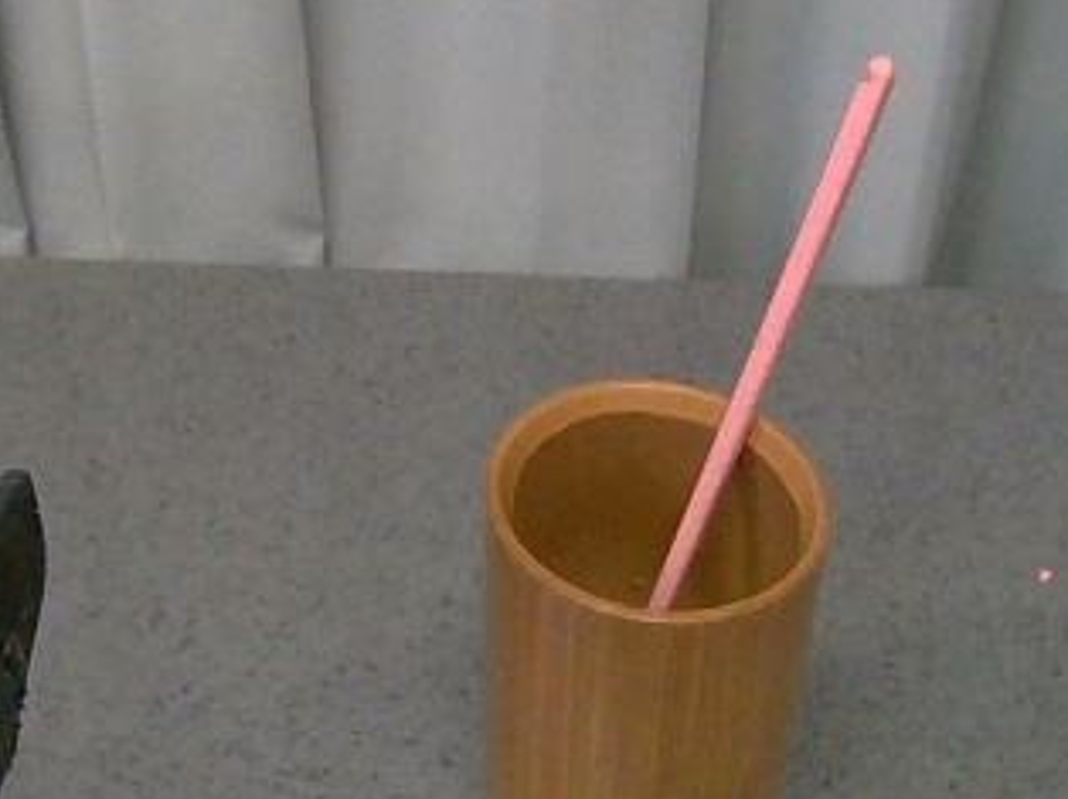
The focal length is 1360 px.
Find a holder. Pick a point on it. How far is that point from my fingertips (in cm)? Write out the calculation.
Where the fingertips would meet: at (566, 508), depth ≈ 10.0 cm
Holder: at (654, 732), depth ≈ 31.0 cm
Forward = object depth − fingertip depth = 31.0 − 10.0 = 21.0 cm
Right of the fingertips ≈ 3.7 cm
Down from the fingertips ≈ 9.9 cm
Total distance = √(forward² + right² + down²) = √(21.0² + 3.7² + 9.9²) = 23.5 cm
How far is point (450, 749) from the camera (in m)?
0.410
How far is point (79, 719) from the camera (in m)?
0.420
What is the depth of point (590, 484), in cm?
36.3
